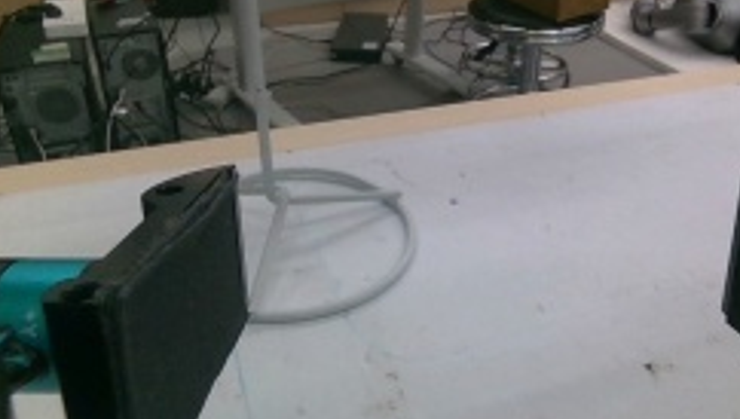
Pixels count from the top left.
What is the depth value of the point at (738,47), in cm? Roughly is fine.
I'd say 217cm.
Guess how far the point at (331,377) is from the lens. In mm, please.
The point at (331,377) sits about 282mm away.
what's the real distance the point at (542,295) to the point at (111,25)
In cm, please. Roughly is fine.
149cm
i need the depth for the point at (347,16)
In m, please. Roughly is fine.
2.59m from the camera.
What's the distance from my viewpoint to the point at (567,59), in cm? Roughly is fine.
Around 221cm.
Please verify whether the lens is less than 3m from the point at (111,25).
yes
